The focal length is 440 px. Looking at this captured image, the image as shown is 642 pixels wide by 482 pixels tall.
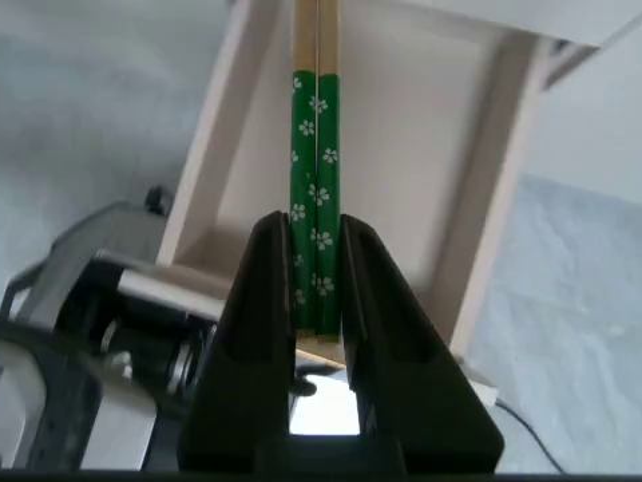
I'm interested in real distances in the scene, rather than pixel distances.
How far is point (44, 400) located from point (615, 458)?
1.183m

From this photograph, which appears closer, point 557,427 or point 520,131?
point 520,131

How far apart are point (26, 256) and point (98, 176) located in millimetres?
265

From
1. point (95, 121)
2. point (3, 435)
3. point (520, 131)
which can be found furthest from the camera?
point (95, 121)

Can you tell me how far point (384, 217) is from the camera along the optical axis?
0.649 metres

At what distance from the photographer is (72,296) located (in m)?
0.745

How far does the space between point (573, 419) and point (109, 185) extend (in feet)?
3.890

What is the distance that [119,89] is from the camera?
98.9 centimetres

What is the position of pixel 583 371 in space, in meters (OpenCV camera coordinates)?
(0.580, 0.290, 1.034)

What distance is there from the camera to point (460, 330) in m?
0.496

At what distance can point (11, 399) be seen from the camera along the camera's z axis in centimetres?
34.8

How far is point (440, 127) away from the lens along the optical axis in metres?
0.652

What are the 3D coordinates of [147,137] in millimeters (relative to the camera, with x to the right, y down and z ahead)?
(-402, -241, 987)

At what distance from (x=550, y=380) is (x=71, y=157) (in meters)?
1.215

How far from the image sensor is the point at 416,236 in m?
0.647

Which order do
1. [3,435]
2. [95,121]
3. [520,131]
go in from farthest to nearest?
1. [95,121]
2. [520,131]
3. [3,435]

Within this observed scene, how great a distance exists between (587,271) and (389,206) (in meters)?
0.608

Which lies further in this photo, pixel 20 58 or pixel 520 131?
pixel 20 58

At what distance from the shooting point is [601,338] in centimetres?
102.8

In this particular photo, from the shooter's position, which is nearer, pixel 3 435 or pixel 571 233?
pixel 3 435

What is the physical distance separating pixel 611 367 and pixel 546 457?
248mm

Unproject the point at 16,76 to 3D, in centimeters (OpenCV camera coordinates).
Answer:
(-73.6, -39.7, 99.6)

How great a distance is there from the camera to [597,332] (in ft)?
3.368
